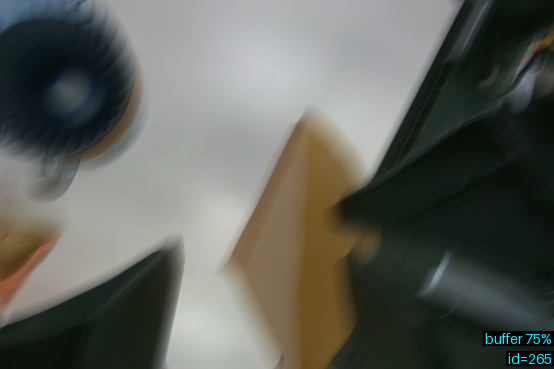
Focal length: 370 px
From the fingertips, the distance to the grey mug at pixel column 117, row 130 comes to 0.17 metres.
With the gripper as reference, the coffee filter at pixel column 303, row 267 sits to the right.
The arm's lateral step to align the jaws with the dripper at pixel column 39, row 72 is 0.16 metres left.
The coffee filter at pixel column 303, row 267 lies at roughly 0.17 metres from the camera.
